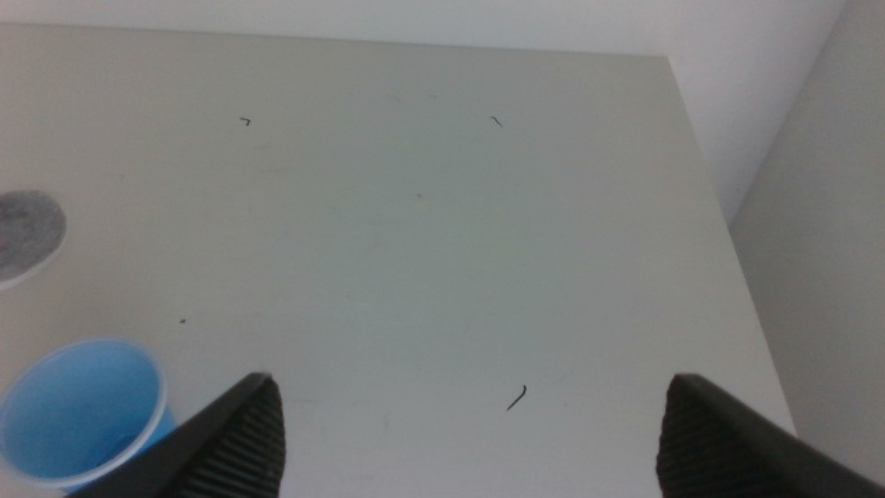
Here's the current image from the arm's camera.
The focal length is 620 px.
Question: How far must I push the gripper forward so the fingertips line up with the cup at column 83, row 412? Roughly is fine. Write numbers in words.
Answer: Sixteen centimetres

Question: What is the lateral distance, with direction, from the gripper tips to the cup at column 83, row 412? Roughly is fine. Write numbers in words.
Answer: Nineteen centimetres to the left

